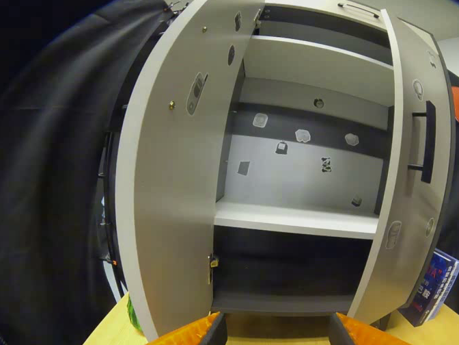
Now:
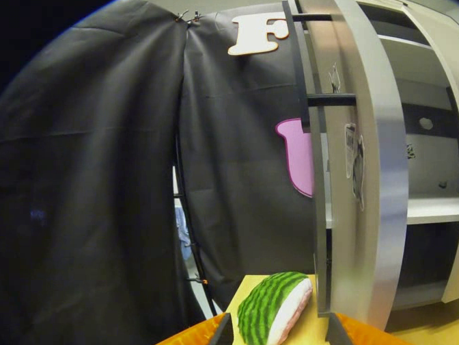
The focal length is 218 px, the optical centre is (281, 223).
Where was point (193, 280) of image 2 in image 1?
[105, 260]
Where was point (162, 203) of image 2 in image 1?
[85, 181]
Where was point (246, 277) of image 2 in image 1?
hidden
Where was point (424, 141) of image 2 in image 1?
[345, 157]
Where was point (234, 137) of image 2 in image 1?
hidden
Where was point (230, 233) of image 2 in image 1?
hidden
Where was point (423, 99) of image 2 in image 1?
[357, 116]
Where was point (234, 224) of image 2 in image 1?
hidden
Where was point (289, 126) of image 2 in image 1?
hidden
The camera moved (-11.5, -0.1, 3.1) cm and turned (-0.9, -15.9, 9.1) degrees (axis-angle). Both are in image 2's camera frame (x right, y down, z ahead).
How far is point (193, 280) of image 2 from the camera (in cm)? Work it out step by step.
In image 1: (105, 260)
Lens distortion: too large to triangulate
Estimated depth ≈ 70.6 cm
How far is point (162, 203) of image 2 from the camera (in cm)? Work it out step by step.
In image 1: (85, 181)
Lens distortion: too large to triangulate
Estimated depth ≈ 51.8 cm
